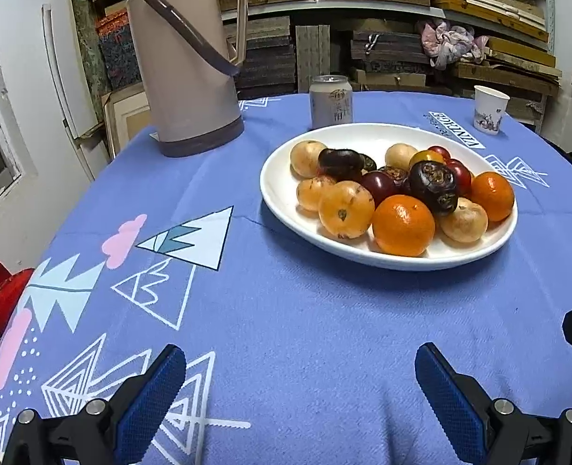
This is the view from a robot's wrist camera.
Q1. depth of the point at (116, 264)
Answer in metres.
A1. 0.263 metres.

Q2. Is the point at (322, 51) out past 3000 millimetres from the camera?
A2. Nope.

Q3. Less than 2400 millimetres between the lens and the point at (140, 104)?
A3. Yep.

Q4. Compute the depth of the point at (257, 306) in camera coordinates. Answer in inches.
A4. 8.0 inches.

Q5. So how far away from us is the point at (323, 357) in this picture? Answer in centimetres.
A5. 16.6 centimetres.

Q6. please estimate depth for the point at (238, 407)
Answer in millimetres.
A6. 146 millimetres.

